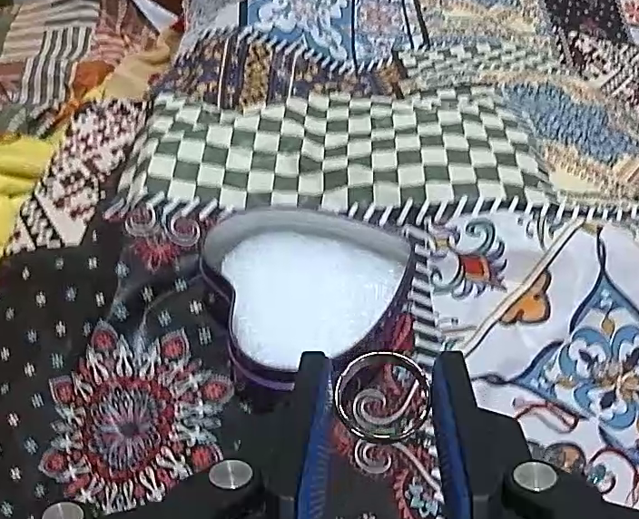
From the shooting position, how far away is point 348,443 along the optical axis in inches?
8.72

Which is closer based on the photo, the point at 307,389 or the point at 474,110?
the point at 307,389

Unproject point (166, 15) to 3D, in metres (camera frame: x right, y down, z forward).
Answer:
(-0.279, -0.422, 0.892)

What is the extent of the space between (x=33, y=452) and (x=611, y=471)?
26.7 cm

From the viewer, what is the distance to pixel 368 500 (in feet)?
0.650

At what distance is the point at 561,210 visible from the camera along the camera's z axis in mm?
299

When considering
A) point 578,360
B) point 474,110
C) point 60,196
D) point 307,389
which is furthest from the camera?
point 474,110

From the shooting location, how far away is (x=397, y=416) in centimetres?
23.1

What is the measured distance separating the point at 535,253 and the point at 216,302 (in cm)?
16.4

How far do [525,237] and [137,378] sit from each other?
0.687 feet

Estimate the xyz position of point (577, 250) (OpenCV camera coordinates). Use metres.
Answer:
(0.138, -0.004, 0.276)

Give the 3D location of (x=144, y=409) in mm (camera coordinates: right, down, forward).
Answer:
(-79, 67, 236)

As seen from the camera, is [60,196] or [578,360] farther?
[60,196]

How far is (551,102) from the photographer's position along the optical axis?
415 millimetres

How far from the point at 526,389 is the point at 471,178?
128 mm

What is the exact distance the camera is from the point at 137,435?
228mm

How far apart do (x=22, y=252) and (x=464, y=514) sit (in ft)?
0.978

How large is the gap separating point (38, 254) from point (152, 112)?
13.5cm

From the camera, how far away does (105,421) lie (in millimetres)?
235

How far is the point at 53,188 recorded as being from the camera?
0.335 meters

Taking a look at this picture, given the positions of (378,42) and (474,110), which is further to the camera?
(378,42)

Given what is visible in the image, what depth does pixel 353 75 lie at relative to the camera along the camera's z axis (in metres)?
0.547

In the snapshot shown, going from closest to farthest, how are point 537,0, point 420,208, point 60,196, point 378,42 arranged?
point 420,208 → point 60,196 → point 378,42 → point 537,0
